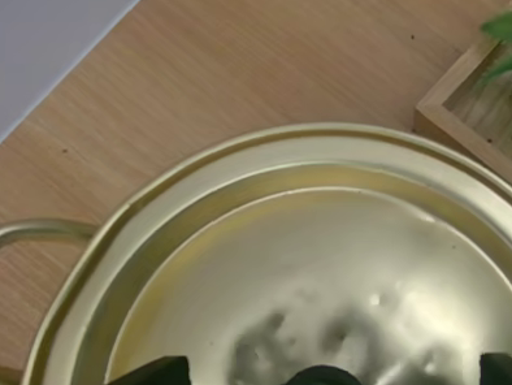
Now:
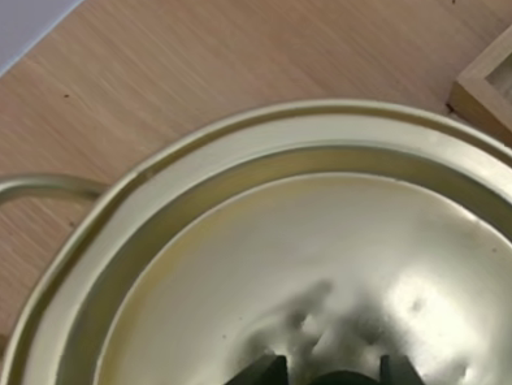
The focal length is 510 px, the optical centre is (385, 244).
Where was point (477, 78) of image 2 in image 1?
[435, 105]
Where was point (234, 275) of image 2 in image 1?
[213, 299]
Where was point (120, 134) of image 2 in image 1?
[114, 182]
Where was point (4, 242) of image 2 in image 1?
[12, 289]
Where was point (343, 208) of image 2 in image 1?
[308, 231]
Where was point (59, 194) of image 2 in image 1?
[52, 237]
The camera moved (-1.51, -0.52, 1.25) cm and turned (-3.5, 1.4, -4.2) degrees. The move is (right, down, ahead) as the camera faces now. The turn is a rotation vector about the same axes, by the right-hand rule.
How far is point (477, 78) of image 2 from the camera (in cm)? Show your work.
Match in image 1: (435, 105)
Lens distortion: small
With the camera's turn undone = (435, 105) rotated by (3.5, -1.4, 4.2) degrees = (435, 75)
Shift in x = 435 - 477 = -42 px
Pixels from centre = 435 - 385 = 50 px
Depth = (focal length * move right - pixels from centre * move ahead) / shift = (510 * (-1.51) - 50 * 1.25) / (-42) = (-770.1 - 62.5) / (-42) = -832.6 / (-42) = 19.8 cm
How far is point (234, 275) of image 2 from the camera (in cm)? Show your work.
Match in image 1: (213, 299)
Lens distortion: small
With the camera's turn undone = (213, 299) rotated by (3.5, -1.4, 4.2) degrees = (197, 255)
Shift in x = 197 - 234 = -37 px
Pixels from centre = 197 - 385 = -188 px
Depth = (focal length * move right - pixels from centre * move ahead) / shift = (510 * (-1.51) - (-188) * 1.25) / (-37) = (-770.1 - (-235)) / (-37) = -535.1 / (-37) = 14.5 cm
